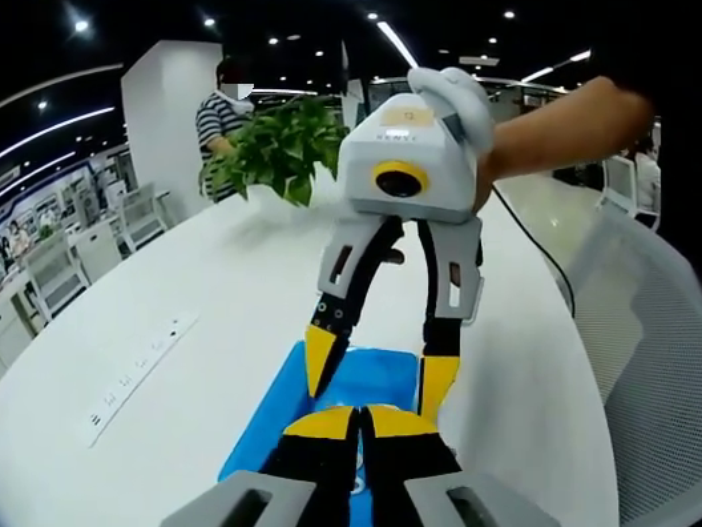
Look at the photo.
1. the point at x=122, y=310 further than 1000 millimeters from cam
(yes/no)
No
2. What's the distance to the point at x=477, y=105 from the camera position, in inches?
About 4.4 inches
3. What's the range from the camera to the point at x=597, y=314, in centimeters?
About 27.9 centimeters
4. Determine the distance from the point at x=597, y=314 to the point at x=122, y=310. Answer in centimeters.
About 87.1 centimeters
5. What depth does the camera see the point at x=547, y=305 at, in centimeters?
About 34.0 centimeters
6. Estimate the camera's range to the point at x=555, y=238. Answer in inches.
About 82.5 inches
